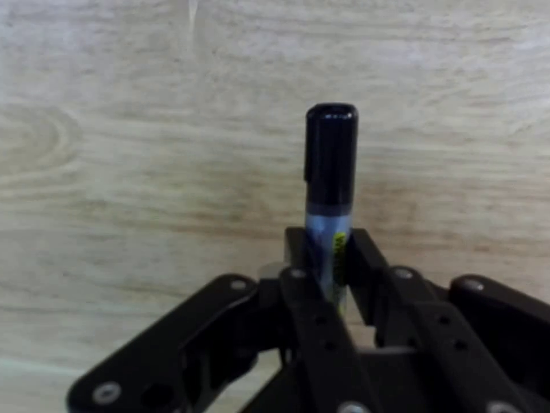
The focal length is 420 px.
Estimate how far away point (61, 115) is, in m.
0.20
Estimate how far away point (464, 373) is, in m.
0.08
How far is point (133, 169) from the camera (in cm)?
20.6
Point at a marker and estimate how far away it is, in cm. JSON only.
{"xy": [331, 144], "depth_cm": 14.5}
